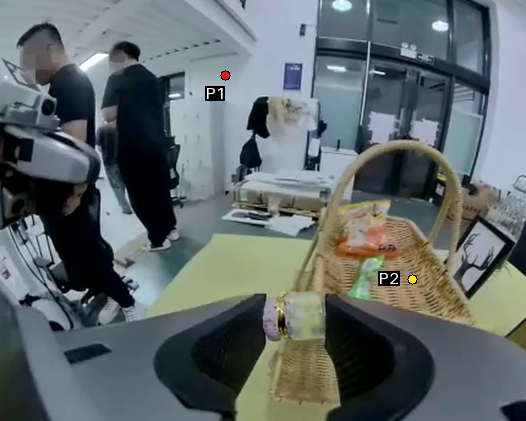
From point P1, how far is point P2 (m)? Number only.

3.8

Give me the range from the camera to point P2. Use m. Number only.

0.2

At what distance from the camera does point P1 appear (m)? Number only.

2.9

